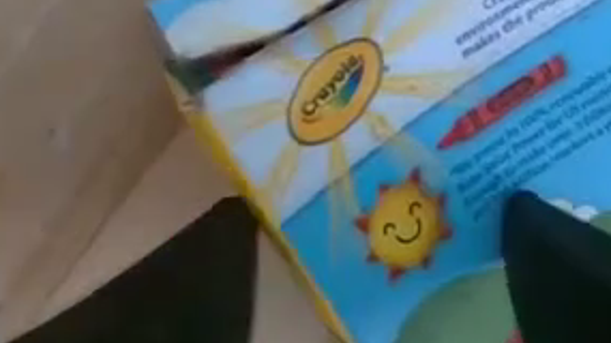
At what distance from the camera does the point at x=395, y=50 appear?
8.5 cm
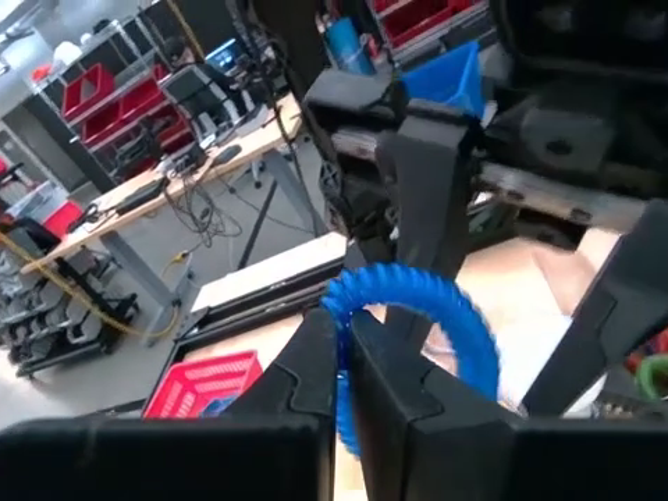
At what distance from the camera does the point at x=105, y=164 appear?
473.6 cm
